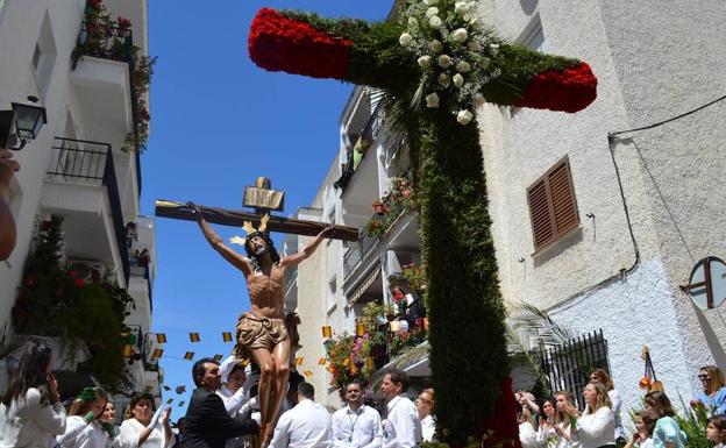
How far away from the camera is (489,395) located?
17.5 feet

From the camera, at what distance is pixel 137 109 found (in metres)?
17.4

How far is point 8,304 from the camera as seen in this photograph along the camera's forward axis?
11258 millimetres

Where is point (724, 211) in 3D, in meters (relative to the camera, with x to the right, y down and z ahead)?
(5.54, -0.20, 10.52)

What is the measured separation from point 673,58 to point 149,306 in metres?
19.9

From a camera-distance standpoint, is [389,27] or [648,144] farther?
[648,144]

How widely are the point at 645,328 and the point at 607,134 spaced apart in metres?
3.15

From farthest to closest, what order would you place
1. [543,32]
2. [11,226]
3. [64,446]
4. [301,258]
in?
[543,32], [301,258], [64,446], [11,226]

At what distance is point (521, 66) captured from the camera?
6633 millimetres

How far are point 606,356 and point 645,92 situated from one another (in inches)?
168

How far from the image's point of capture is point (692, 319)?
31.0ft

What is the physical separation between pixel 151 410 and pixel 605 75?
858 centimetres

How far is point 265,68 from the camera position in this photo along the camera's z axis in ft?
20.2

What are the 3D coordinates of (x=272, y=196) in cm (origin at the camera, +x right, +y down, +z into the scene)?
(-124, -38, 941)

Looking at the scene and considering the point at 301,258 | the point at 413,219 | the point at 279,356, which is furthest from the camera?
the point at 413,219

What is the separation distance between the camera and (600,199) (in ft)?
36.2

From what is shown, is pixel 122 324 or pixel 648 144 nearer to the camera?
pixel 648 144

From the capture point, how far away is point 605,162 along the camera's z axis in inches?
432

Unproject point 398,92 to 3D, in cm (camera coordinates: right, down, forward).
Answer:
(33, -124, 646)

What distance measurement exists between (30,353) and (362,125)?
845 inches

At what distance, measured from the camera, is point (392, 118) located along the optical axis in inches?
260

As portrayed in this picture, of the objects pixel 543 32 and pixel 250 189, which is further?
pixel 543 32

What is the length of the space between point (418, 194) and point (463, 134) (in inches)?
26.9
